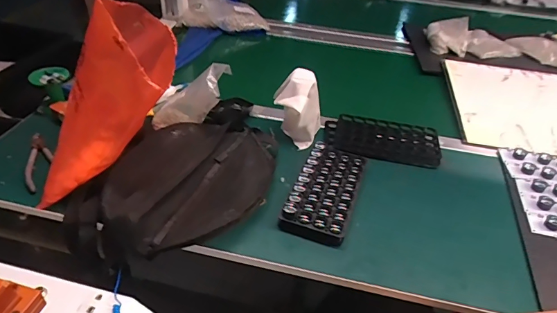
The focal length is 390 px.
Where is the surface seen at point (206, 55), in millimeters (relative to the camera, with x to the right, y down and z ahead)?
(-225, -318, 1222)

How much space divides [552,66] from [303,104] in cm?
84.5

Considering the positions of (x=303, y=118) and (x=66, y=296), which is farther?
(x=303, y=118)

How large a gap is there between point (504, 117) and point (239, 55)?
0.76 m

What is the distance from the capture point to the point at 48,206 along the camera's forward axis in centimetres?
58.2

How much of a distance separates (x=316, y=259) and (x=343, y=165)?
19.2cm

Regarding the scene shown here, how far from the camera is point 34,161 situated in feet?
2.15

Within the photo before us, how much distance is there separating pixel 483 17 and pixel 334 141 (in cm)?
116.9

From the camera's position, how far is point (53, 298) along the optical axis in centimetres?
49.3

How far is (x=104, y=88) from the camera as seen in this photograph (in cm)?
52.4

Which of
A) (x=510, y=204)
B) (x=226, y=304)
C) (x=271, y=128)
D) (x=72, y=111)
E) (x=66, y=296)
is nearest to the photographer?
(x=66, y=296)

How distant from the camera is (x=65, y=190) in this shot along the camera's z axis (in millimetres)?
588

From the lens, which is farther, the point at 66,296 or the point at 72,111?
the point at 72,111

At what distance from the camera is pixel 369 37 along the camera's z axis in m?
1.18

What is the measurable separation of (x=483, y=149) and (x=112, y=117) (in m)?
0.67

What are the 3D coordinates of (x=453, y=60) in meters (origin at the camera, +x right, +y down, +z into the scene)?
(0.480, -0.263, 1.071)

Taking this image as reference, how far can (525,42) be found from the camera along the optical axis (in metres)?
1.18

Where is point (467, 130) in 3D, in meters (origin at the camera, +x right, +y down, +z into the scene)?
(0.414, -0.057, 0.854)

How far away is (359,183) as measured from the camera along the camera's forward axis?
0.64 metres

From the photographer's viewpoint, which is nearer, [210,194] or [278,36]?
[210,194]

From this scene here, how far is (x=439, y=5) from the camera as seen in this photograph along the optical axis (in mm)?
1636

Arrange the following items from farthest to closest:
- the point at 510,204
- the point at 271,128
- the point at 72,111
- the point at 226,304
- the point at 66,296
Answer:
the point at 226,304 > the point at 271,128 > the point at 510,204 > the point at 72,111 > the point at 66,296

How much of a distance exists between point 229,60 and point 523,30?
3.723ft
